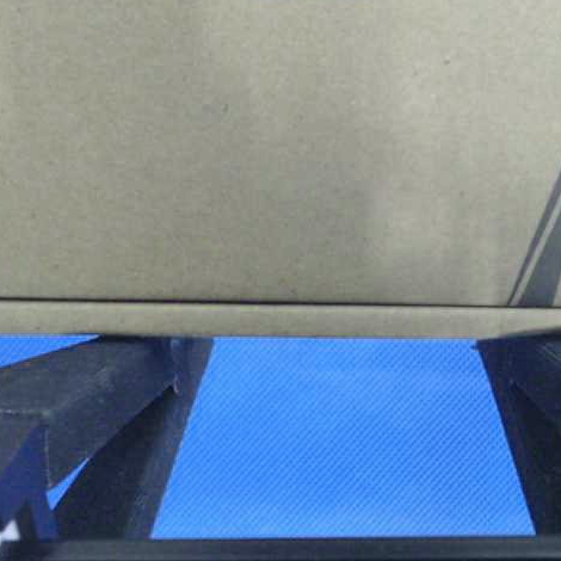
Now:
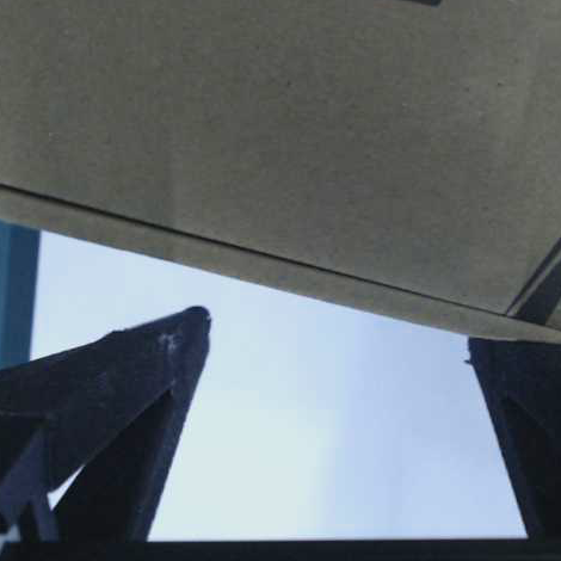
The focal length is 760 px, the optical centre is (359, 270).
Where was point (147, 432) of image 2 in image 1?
on the gripper
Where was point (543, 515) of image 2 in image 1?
on the gripper
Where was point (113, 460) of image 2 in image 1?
on the gripper
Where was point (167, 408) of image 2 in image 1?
on the gripper
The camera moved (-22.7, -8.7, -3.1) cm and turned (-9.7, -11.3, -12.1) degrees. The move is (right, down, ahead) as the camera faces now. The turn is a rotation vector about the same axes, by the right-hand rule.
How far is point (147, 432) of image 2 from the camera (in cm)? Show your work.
Same point in image 1: it moves with the camera, so can't triangulate
Depth by eye ≈ 12.9 cm
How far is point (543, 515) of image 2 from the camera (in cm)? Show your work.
Same point in image 1: it moves with the camera, so can't triangulate
Depth by eye ≈ 12.1 cm
